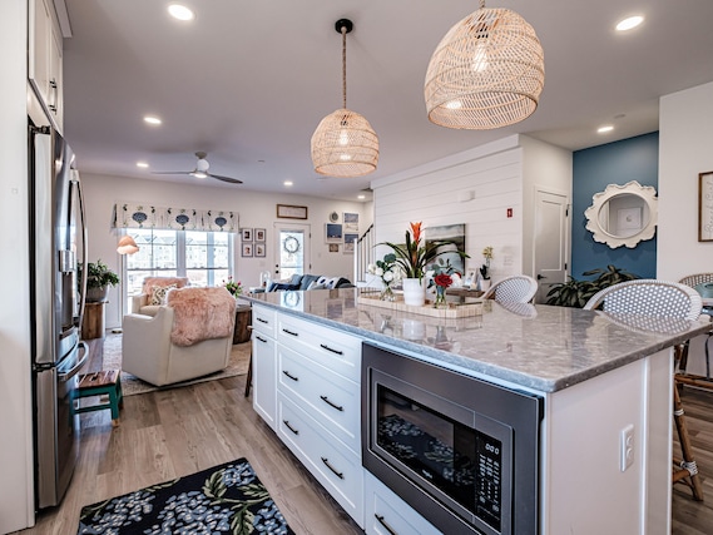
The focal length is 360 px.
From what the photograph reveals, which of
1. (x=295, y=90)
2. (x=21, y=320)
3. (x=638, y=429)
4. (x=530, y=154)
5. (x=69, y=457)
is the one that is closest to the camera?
(x=638, y=429)

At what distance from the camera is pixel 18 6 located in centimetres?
152

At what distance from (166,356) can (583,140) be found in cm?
560

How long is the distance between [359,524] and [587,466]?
3.24ft

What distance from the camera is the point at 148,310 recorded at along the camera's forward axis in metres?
5.20

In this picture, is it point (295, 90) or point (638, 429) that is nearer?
point (638, 429)

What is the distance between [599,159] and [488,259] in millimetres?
2043

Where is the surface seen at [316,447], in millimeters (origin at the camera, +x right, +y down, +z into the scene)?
(-206, 919, 1834)

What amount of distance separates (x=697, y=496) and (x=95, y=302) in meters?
6.92

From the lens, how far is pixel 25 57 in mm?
1536

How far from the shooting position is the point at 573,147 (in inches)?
203

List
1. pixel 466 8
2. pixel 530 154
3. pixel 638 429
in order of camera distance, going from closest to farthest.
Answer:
pixel 638 429
pixel 466 8
pixel 530 154

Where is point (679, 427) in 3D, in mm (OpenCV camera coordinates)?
(1501, 745, 1725)

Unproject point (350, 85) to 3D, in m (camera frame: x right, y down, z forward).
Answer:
(-0.06, -1.67, 3.30)

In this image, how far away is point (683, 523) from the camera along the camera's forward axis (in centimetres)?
168

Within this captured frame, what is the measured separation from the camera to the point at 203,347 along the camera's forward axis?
3443 mm

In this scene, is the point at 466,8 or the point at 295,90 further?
the point at 295,90

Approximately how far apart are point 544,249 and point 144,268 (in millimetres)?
6870

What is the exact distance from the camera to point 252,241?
796 centimetres

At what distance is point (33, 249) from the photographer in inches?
62.1

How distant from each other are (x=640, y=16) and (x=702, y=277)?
231cm

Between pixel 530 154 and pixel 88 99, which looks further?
pixel 530 154

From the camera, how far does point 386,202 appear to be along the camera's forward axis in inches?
273
